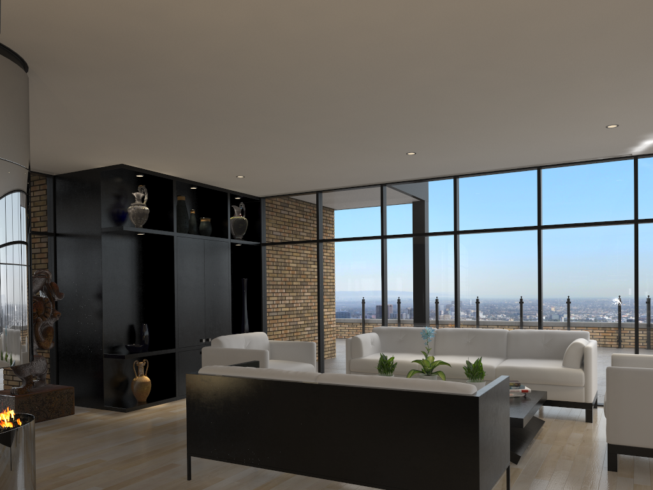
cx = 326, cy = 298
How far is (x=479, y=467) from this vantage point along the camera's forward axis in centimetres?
295

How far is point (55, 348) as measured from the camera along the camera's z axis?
6734 mm

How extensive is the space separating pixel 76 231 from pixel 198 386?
3638 mm

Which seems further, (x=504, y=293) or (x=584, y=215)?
(x=504, y=293)

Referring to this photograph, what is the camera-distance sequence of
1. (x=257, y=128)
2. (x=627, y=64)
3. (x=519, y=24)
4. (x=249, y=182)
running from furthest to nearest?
(x=249, y=182)
(x=257, y=128)
(x=627, y=64)
(x=519, y=24)

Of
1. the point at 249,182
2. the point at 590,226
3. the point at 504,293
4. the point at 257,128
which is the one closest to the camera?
the point at 257,128

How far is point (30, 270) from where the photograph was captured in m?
3.50

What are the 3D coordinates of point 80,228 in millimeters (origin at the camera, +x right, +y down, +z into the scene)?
(-2843, -819, 6511)

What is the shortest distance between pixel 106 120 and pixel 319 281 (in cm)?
394

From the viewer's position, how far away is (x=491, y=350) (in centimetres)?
649

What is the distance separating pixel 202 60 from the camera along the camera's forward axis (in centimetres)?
347

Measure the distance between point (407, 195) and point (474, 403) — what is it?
4.80m

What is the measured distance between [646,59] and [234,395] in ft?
11.1

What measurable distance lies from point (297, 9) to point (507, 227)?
4578 mm

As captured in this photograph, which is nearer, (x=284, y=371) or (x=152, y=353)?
(x=284, y=371)

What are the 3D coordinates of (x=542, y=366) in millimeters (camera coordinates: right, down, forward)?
(2203, 687, 5729)

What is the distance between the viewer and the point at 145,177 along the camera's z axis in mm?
6702

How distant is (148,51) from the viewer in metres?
3.33

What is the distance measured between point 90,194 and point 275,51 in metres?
3.90

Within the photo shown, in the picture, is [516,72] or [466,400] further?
[516,72]

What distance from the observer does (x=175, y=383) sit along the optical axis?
22.6 ft

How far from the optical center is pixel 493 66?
360 centimetres

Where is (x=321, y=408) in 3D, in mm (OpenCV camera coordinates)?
(-33, 663, 3403)
